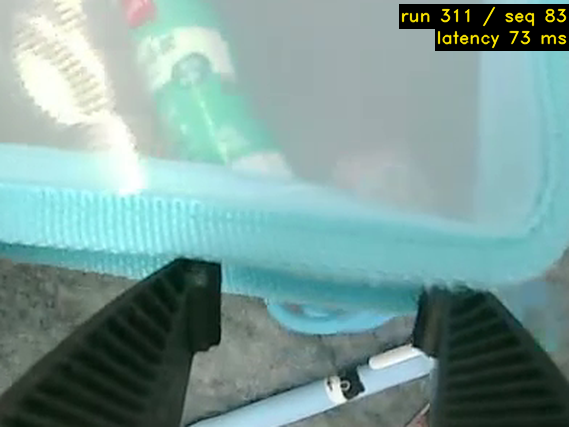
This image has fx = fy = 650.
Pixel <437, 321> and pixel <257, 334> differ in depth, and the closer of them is pixel <437, 321>.
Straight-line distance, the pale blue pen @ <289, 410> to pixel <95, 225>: 6.0 inches.
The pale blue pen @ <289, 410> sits 10.0 inches from the camera.
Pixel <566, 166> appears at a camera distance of 5.1 inches.
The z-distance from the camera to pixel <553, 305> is 9.8 inches.
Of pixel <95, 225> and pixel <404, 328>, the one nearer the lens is pixel <95, 225>.
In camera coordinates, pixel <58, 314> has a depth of 9.7 inches.
